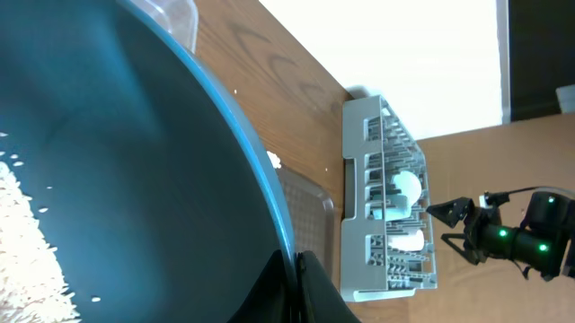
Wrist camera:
By my estimate, the spot at (387, 219) is 77.1 cm from the camera.
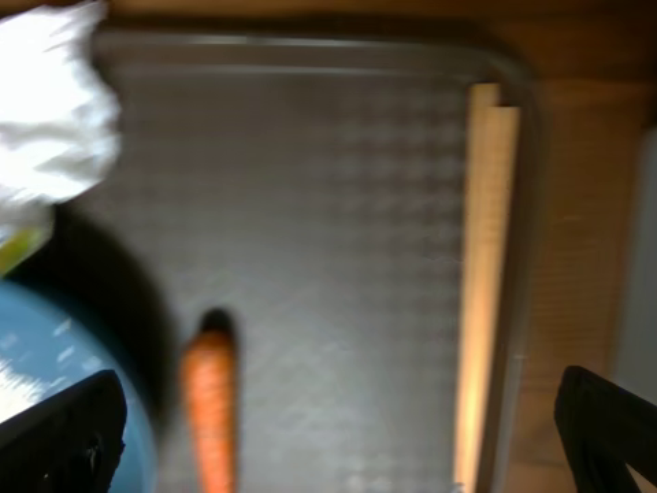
By my estimate, the spot at (638, 453) is 7.2 cm from the camera.
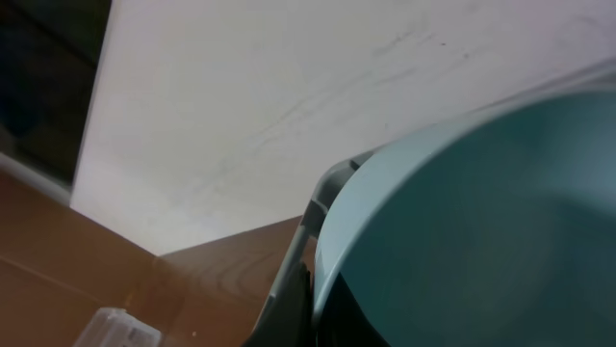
By my estimate, the spot at (254, 208) is 56.0 cm from the camera.
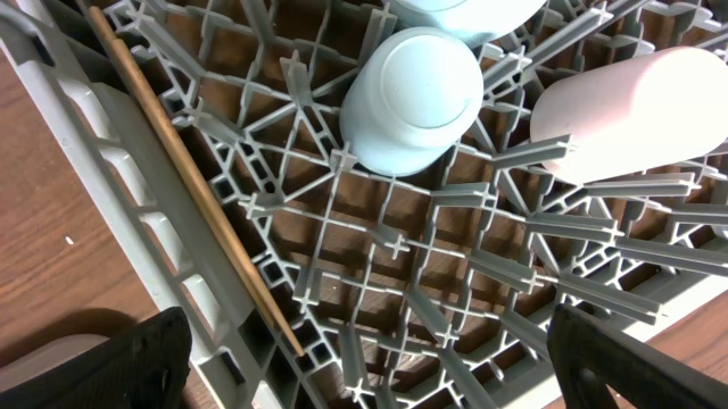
By my estimate, the spot at (572, 71) is 26.8 cm from the camera.
